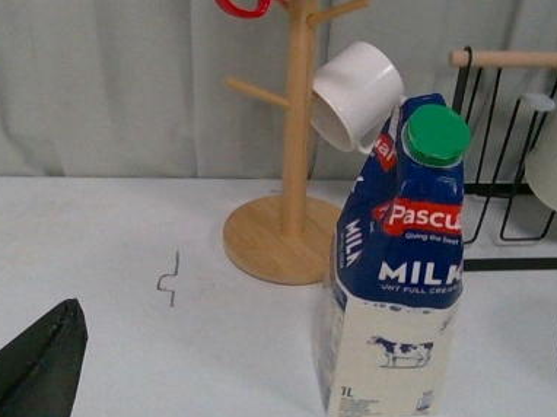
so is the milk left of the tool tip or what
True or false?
False.
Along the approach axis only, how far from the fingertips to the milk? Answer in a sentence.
The fingertips would draw level with the milk after a forward move of 16.7 centimetres.
